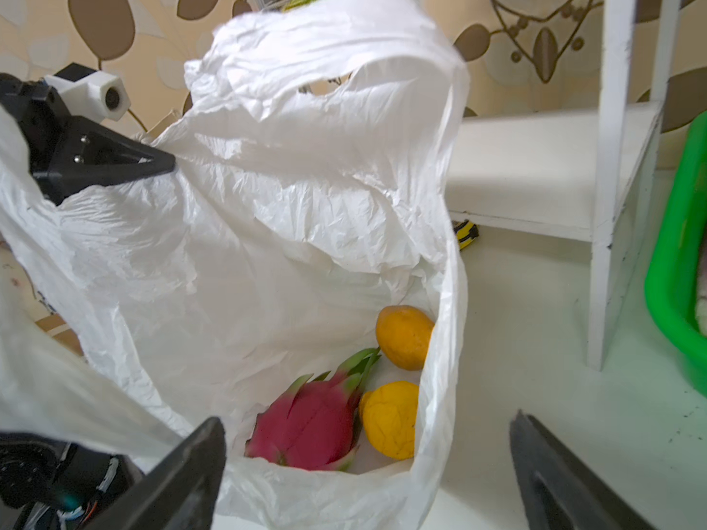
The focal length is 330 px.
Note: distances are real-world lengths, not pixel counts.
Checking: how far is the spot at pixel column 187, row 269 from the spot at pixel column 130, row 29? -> I'd say 60.0cm.
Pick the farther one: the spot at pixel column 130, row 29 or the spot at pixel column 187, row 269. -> The more distant is the spot at pixel column 130, row 29.
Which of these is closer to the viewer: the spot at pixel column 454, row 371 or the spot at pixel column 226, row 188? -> The spot at pixel column 454, row 371.
